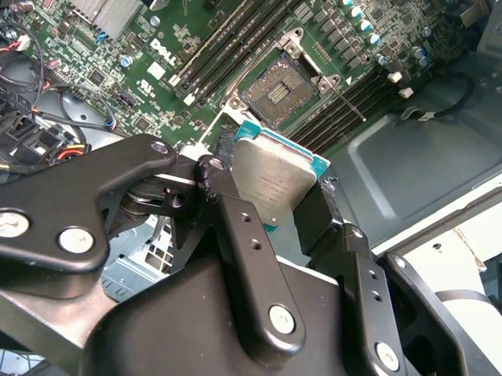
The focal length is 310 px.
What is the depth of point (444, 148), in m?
0.237
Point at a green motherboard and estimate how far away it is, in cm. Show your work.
Location: (299, 66)
Endpoints: (51, 76), (430, 76)
Size in pixels = 430 − 51 = 379 px
Real size ≈ 35.6 cm
Distance = focal length × real size ÷ size in pixels = 310 × 35.6 ÷ 379 = 29.1 cm
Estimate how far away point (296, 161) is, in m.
0.139
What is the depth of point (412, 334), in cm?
9.6
